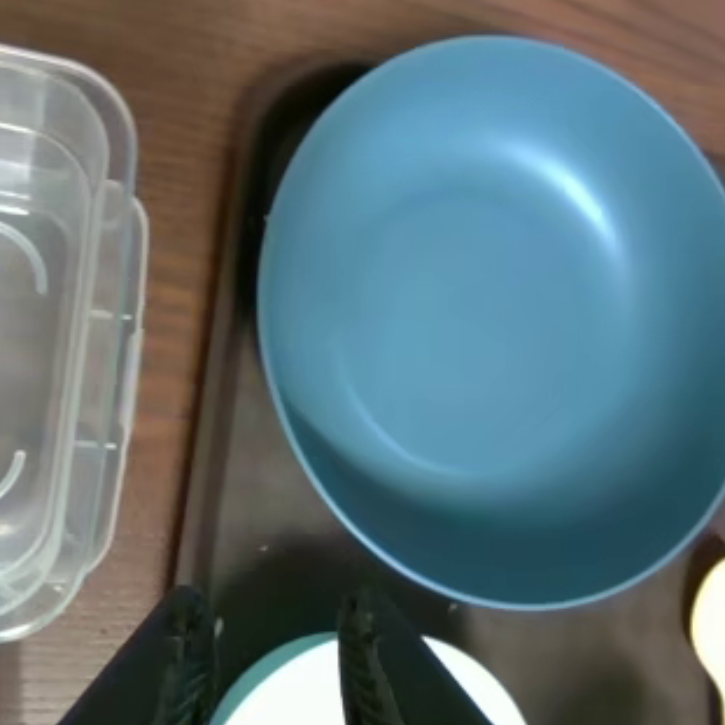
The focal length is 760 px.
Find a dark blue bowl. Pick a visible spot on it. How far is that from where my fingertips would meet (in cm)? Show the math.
Where the fingertips would meet: at (263, 627), depth ≈ 9.5 cm
Dark blue bowl: at (511, 308), depth ≈ 31.9 cm
Forward = object depth - fingertip depth = 31.9 - 9.5 = 22.4 cm
Right of the fingertips ≈ 10.2 cm
Down from the fingertips ≈ -5.5 cm
Straight-line distance = √(forward² + right² + down²) = √(22.4² + 10.2² + (-5.5)²) = 25.2 cm
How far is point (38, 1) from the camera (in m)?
0.282
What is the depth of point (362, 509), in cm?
26.7
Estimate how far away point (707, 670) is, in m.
0.321
